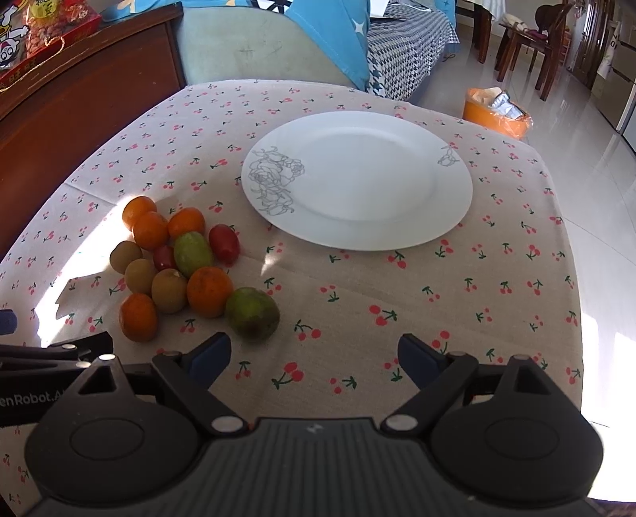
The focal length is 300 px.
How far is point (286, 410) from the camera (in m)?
0.148
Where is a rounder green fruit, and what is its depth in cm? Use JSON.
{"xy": [253, 314], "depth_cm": 15.6}
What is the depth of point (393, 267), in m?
0.199
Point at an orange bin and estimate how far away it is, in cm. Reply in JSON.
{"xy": [495, 117], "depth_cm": 54.7}
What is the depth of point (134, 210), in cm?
21.0
